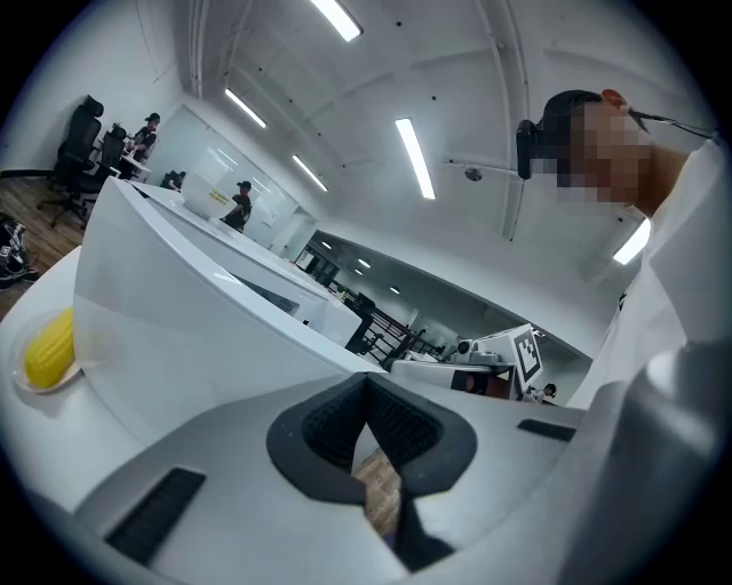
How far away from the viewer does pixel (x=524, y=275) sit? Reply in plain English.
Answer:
Pixel (x=524, y=275) lies at roughly 2.31 m from the camera.
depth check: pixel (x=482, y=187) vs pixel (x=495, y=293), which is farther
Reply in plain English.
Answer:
Ranking pixel (x=482, y=187) and pixel (x=495, y=293) by depth, the farther comes out as pixel (x=495, y=293).
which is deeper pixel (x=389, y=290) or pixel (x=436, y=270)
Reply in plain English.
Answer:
Comparing how far pixel (x=389, y=290) and pixel (x=436, y=270) are from the camera, the farther is pixel (x=389, y=290).
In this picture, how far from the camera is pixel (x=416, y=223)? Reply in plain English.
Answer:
The range from the camera to pixel (x=416, y=223) is 3.59 m.
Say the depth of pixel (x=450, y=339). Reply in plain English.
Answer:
From the viewpoint of this photo, pixel (x=450, y=339) is 3.96 m away.
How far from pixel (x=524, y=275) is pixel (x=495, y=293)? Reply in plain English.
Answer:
Between pixel (x=495, y=293) and pixel (x=524, y=275), the distance is 0.60 m.
